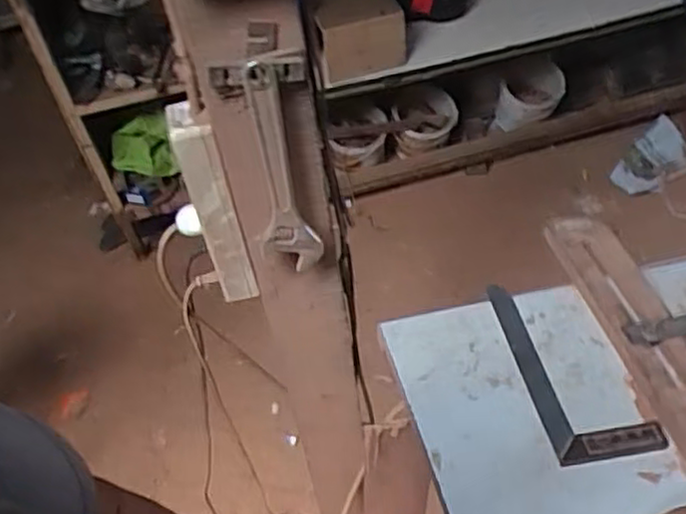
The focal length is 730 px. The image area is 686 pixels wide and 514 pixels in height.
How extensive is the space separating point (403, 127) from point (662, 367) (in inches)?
54.49

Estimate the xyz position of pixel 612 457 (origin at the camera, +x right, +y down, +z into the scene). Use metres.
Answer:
(0.269, 0.200, 0.723)

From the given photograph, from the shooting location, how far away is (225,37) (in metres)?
0.58

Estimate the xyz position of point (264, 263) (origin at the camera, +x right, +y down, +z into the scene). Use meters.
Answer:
(-0.082, 0.007, 0.758)

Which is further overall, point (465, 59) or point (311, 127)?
point (465, 59)

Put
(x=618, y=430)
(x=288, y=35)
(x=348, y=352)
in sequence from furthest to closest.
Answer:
(x=348, y=352)
(x=618, y=430)
(x=288, y=35)

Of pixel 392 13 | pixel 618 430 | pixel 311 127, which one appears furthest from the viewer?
pixel 392 13

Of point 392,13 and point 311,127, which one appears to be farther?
point 392,13

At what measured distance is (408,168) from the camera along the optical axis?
6.987 feet

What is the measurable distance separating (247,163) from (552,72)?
1655 mm

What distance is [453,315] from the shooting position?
34.00 inches

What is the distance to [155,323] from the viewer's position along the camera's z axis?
2.09m

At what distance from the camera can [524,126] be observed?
2220 mm

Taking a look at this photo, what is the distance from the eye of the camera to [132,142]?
6.063 feet

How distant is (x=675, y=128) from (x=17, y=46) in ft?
6.66

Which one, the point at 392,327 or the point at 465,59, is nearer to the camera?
the point at 392,327

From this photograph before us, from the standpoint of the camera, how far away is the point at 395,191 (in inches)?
82.53

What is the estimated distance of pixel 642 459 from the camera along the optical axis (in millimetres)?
723

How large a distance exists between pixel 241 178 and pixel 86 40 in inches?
51.07

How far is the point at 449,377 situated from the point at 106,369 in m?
1.51

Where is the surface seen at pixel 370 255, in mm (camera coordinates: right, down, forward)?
(77, -4, 2050)

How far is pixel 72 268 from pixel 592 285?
166.2cm

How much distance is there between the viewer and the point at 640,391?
2.535 feet
